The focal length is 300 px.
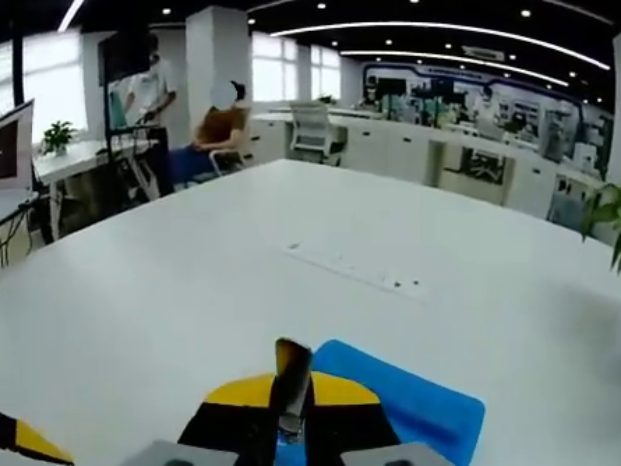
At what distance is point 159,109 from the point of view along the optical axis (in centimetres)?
226.9

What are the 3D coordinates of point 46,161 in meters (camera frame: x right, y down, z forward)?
(-2.321, -0.638, 1.771)

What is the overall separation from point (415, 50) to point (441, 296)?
5.88 m

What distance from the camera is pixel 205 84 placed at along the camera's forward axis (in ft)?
12.34

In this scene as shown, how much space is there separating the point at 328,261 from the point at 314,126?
257.7 cm

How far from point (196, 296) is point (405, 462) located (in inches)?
15.80

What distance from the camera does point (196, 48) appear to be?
11.788 ft

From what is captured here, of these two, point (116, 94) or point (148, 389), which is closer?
point (148, 389)

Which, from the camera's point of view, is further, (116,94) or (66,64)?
(66,64)

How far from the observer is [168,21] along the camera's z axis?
3.44 meters

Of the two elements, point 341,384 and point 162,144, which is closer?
point 341,384

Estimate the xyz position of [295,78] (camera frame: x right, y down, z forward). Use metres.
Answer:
(-0.274, -3.153, 5.445)

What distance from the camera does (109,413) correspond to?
0.685 feet

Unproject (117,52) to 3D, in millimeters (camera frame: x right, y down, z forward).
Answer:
(-1208, -1163, 1319)

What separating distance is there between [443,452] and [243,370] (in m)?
0.23

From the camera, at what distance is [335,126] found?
9.189 ft

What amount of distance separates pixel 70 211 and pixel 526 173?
3.79 m

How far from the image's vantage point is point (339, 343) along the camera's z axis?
0.875 feet

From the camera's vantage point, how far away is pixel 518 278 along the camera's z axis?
0.45m

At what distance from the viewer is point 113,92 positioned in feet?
4.56

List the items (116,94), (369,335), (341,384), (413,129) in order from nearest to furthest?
(341,384), (369,335), (116,94), (413,129)

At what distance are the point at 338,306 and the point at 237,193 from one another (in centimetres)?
51.9

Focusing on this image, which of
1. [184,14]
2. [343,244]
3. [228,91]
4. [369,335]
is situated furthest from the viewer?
[184,14]
